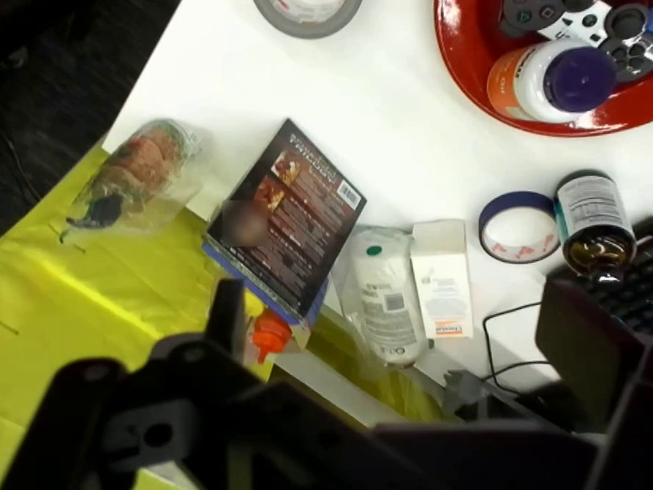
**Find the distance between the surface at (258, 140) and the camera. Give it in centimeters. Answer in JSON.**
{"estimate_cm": 62.1}

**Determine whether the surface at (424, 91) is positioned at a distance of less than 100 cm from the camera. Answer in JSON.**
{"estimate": true}

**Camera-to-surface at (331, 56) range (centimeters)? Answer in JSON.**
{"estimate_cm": 53.9}

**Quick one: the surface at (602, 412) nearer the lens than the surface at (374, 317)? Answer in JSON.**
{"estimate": true}

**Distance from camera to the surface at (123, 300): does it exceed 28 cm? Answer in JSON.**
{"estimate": true}

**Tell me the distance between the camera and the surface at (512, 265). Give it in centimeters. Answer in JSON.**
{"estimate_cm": 66.9}

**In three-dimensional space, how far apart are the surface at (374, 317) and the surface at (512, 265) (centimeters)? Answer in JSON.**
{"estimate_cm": 17.9}

